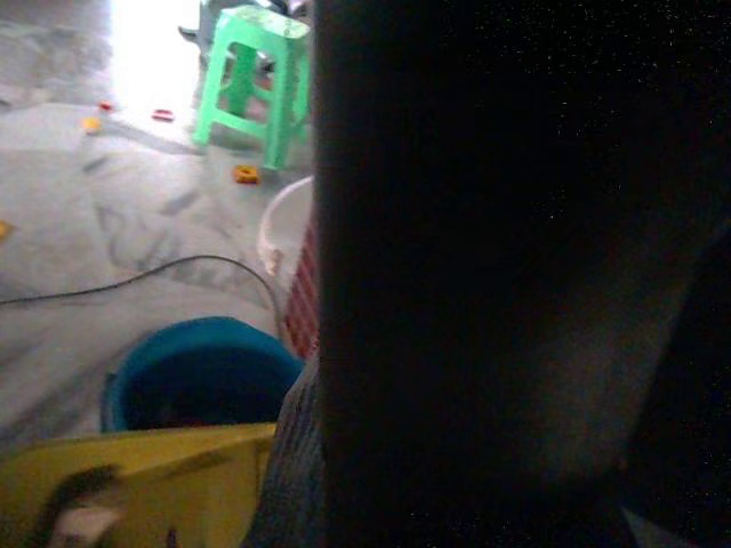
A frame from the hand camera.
The image puts point (338, 362) at a depth of 68 millimetres.
Seen from the camera, point (169, 258) lies at a depth of 1056 millimetres.
In this image, the depth of point (231, 275) is roughly 1073 millimetres.
Point (327, 330) sits 67 millimetres from the camera.
Measured from the camera, point (568, 50) is 50 millimetres away.
Measured from the camera, point (383, 354) is 65 millimetres away.
Between point (506, 360) and point (568, 50), the distance is 39 millimetres.
